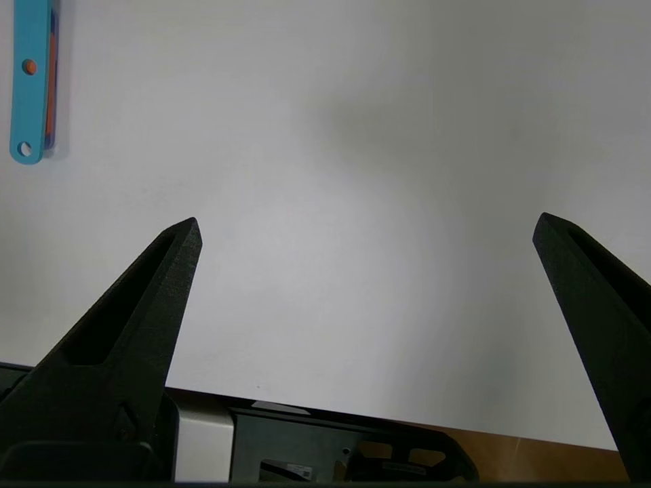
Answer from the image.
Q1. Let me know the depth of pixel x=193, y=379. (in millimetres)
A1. 323 millimetres

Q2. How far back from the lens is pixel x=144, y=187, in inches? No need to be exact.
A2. 12 inches

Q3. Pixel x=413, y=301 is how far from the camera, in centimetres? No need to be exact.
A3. 30 centimetres

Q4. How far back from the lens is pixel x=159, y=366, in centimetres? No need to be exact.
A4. 9 centimetres

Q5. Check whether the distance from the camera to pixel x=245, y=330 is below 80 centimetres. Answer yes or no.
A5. yes

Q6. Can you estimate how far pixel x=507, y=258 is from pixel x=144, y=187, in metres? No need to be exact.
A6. 0.25 metres

